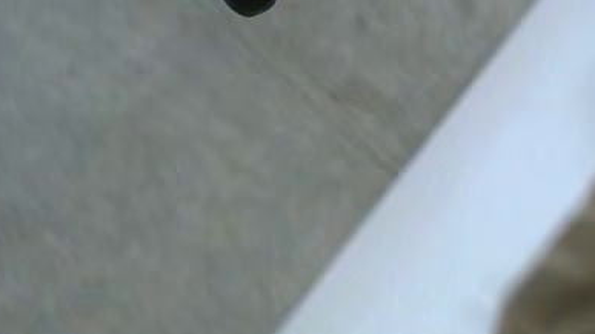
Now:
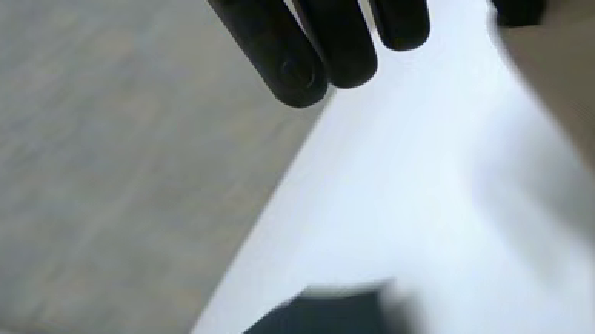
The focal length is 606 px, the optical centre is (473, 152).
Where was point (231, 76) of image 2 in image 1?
[190, 303]
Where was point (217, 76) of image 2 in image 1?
[177, 302]
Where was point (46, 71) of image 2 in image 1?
[13, 289]
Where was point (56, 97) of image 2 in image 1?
[14, 315]
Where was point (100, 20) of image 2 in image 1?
[81, 245]
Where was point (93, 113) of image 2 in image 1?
[46, 332]
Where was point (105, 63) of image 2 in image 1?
[73, 285]
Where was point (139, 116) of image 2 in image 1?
out of view
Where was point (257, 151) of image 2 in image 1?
out of view
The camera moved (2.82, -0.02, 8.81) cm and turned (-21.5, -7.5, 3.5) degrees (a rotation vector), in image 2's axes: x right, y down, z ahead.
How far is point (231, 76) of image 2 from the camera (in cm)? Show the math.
Match in image 1: (190, 303)
Lens distortion: small
Corrected for the turn = (190, 303) rotated by (21.5, 7.5, -3.5) degrees = (290, 84)
Disparity in x = 290 − 231 = 59 px
Pixels from centre = 290 − 473 = -183 px
Depth = (focal length × move right − pixels from centre × move ahead) / disparity = (606 × 2.82 − (-183) × 8.81) / 59 = (1708.92 − (-1612.23)) / 59 = 3321.15 / 59 = 56.3 cm
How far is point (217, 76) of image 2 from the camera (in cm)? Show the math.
Match in image 1: (177, 302)
Lens distortion: small
Corrected for the turn = (177, 302) rotated by (21.5, 7.5, -3.5) degrees = (278, 83)
Disparity in x = 278 − 217 = 61 px
Pixels from centre = 278 − 473 = -195 px
Depth = (focal length × move right − pixels from centre × move ahead) / disparity = (606 × 2.82 − (-195) × 8.81) / 61 = (1708.92 − (-1717.95)) / 61 = 3426.87 / 61 = 56.2 cm
